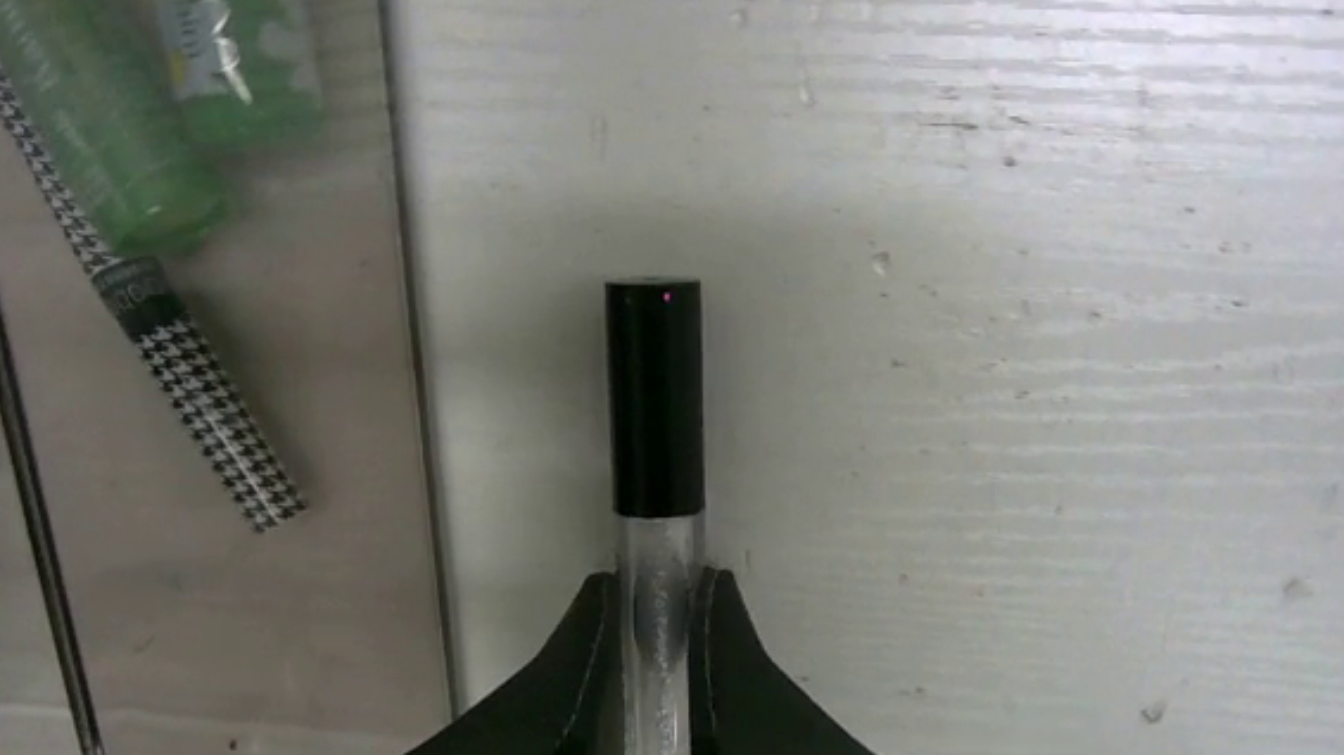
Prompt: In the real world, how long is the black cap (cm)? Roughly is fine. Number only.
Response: 3

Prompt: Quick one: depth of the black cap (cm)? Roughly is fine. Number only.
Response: 13

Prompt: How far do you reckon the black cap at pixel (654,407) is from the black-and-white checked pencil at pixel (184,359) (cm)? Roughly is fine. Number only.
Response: 8

